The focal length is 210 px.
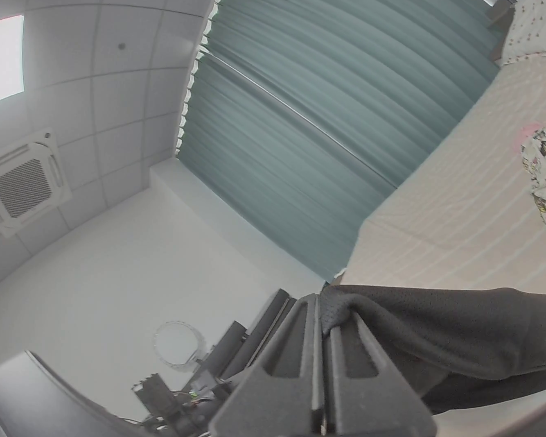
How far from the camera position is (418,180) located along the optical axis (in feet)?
3.550

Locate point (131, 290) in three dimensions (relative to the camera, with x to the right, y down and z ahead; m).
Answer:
(-1.635, 0.844, 2.254)

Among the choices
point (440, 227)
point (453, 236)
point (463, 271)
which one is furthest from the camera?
point (440, 227)

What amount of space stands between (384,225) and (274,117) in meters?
1.462

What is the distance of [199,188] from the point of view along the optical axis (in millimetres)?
2982

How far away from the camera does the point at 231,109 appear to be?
215.9 centimetres

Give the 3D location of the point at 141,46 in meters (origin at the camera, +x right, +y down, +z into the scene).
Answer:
(-1.310, -1.492, 1.450)

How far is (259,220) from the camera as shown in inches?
112.73

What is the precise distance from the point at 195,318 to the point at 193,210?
1292 millimetres

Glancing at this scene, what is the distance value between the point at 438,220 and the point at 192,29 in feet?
8.872

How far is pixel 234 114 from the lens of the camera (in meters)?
2.168

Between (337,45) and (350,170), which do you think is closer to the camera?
(337,45)

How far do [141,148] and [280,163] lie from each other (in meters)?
1.820

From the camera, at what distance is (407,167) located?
153.1 cm

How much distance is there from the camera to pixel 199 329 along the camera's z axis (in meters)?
2.295

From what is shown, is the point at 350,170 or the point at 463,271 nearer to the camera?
the point at 463,271

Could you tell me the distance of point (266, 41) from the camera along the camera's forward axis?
1.551 metres

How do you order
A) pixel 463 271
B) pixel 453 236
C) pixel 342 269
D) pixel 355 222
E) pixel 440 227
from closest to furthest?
pixel 463 271 → pixel 453 236 → pixel 440 227 → pixel 355 222 → pixel 342 269

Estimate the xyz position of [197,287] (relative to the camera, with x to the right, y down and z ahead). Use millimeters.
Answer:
(-928, 839, 2567)

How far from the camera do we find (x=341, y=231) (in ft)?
7.450

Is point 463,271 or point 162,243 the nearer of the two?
point 463,271

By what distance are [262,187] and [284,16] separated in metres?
1.817

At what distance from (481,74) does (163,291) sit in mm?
3696
